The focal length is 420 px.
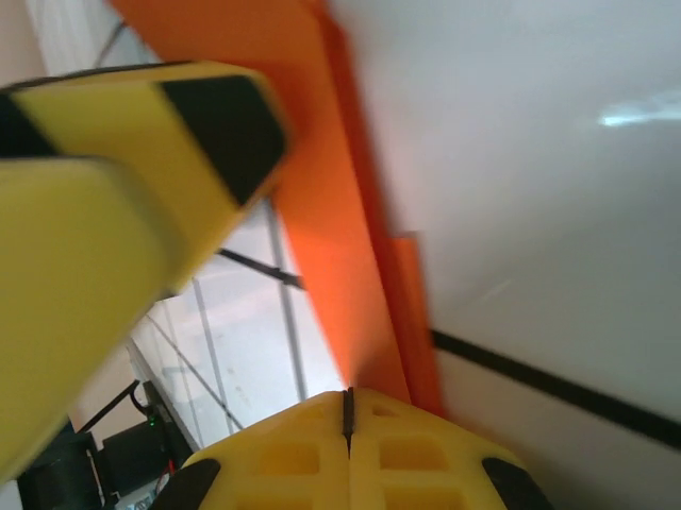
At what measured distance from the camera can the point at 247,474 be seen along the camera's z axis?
0.060 metres

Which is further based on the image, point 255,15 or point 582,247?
point 255,15

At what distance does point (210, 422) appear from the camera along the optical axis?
11.25 inches

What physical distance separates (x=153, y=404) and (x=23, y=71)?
48.7cm

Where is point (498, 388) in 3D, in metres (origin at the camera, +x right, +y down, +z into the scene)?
(0.026, 0.021, 0.069)

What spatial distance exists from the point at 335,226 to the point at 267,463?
0.047 m

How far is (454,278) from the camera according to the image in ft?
0.230

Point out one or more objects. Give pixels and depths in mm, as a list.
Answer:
- paper (341, 211): 86 mm

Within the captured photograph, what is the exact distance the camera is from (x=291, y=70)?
8.3cm

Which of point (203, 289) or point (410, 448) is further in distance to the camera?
point (203, 289)

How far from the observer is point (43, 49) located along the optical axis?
0.534 metres

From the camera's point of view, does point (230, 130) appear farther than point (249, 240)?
No

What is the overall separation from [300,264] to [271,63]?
0.047 m

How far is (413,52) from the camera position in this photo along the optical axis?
65 mm

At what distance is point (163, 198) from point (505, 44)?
0.073 m

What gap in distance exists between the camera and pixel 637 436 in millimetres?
52

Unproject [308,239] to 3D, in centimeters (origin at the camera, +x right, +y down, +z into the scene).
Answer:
(-0.8, -0.5, 10.0)

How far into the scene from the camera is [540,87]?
0.166 ft
